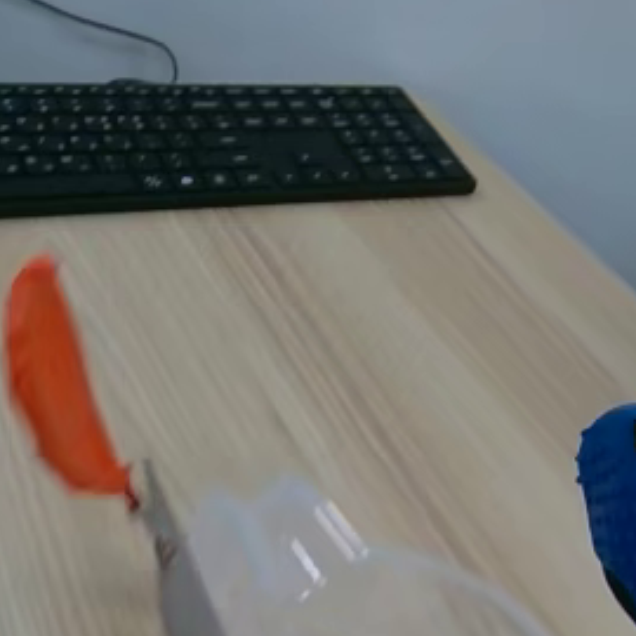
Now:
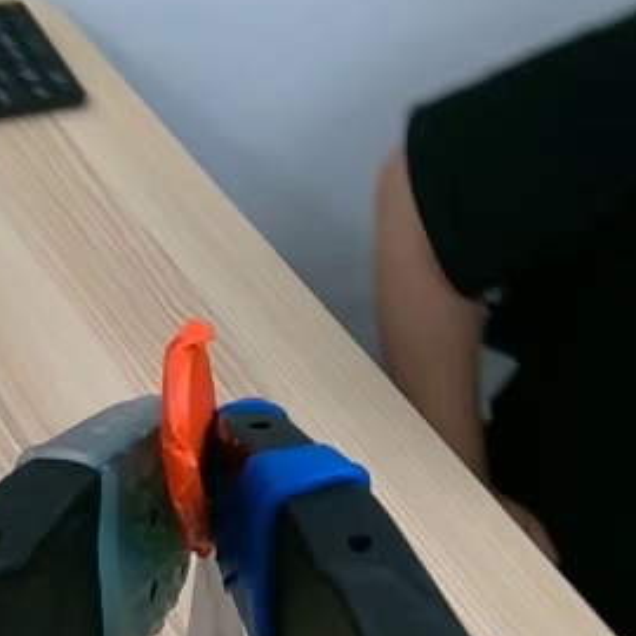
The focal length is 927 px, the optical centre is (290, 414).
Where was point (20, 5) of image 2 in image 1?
[400, 92]
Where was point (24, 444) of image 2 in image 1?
[465, 559]
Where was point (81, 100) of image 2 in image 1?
[471, 187]
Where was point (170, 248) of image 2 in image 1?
[594, 349]
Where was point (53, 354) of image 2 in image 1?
[482, 453]
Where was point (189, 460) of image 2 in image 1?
moved
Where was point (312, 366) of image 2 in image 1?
out of view
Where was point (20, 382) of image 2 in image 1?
[448, 482]
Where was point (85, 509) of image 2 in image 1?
on the gripper
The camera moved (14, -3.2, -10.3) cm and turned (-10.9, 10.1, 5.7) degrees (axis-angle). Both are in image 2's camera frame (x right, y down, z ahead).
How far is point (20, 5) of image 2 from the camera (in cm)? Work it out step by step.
Match in image 1: (400, 92)
Lens distortion: small
With the camera's turn undone = (400, 92) rotated by (10.9, -10.1, -5.7) degrees = (194, -123)
Disparity in x = 194 - 20 = 174 px
Pixels from centre = 194 - 290 = -96 px
Depth = (focal length * move right - pixels from centre * move ahead) / disparity = (927 * 14 - (-96) * (-10.3)) / 174 = (12978 - 988.8) / 174 = 11989.2 / 174 = 68.9 cm
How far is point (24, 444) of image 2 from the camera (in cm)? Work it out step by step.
Match in image 1: (465, 559)
Lens distortion: small
With the camera's turn undone = (465, 559) rotated by (10.9, -10.1, -5.7) degrees = (303, 371)
Disparity in x = 303 - 24 = 279 px
Pixels from centre = 303 - 290 = 13 px
Depth = (focal length * move right - pixels from centre * move ahead) / disparity = (927 * 14 - 13 * (-10.3)) / 279 = (12978 - (-133.9)) / 279 = 13111.9 / 279 = 47.0 cm
